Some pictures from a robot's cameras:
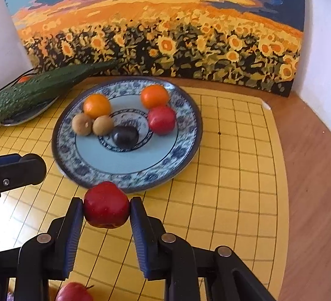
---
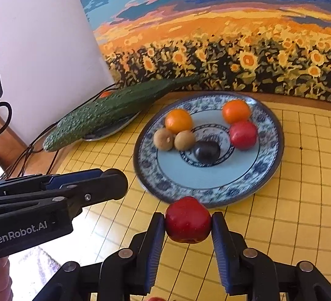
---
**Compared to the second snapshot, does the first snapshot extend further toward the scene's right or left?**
Right.

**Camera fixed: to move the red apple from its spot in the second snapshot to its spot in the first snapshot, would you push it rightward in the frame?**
No.

